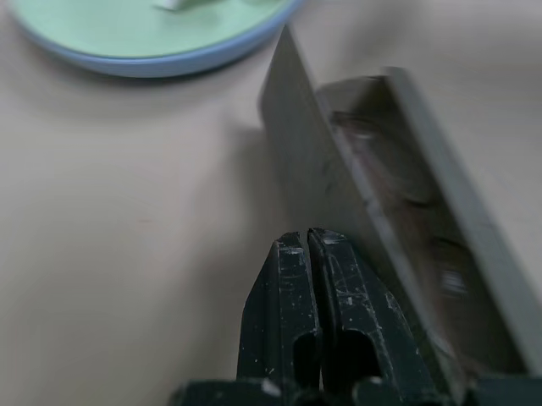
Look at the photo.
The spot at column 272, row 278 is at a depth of 7.4cm.
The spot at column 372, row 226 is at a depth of 8.4cm.
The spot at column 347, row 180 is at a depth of 9.1cm.
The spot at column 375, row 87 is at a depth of 13.3cm.
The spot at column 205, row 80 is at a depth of 17.9cm.
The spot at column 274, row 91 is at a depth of 13.2cm.
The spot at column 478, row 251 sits 9.9cm from the camera.
